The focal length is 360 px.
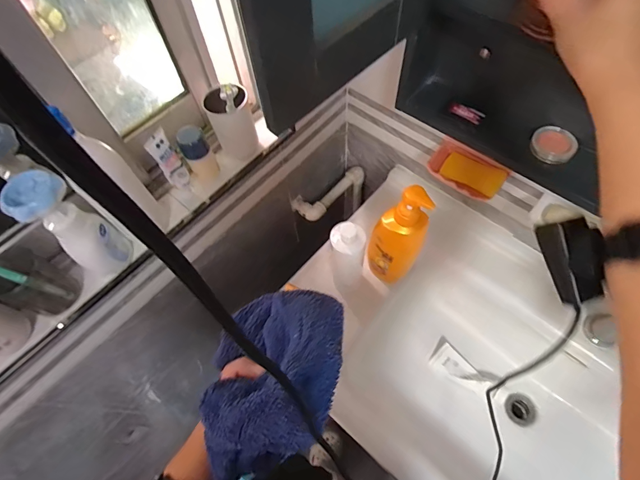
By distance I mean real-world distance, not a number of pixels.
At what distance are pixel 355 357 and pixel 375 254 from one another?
0.856ft

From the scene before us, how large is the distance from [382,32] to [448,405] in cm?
69.4

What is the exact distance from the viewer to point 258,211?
79.5 centimetres

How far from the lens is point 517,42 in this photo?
48.8 centimetres

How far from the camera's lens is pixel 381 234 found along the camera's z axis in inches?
24.27

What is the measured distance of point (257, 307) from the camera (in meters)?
0.403

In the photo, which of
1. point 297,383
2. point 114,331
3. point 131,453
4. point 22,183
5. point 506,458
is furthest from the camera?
point 131,453

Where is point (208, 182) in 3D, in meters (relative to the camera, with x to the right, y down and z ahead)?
(-0.205, -0.106, 0.660)

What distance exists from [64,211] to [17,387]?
0.303m

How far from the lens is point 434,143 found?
28.46 inches

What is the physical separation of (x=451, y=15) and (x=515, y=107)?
15.9 cm

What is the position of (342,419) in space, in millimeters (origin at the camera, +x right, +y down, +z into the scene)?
(49, 381, 762)

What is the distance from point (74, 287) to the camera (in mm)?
563

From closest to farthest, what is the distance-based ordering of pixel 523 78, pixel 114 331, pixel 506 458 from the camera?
pixel 523 78 → pixel 114 331 → pixel 506 458

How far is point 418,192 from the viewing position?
0.515 meters

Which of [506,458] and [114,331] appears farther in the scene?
[506,458]

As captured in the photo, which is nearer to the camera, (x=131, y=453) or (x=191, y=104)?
(x=191, y=104)

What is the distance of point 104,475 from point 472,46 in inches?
51.13

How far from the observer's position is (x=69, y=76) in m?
0.452

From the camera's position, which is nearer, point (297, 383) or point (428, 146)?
point (297, 383)

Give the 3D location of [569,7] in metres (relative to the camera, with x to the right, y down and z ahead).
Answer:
(0.191, -0.178, 0.278)

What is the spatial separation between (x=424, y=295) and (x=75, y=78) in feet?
2.384

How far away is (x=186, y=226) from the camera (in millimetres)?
638
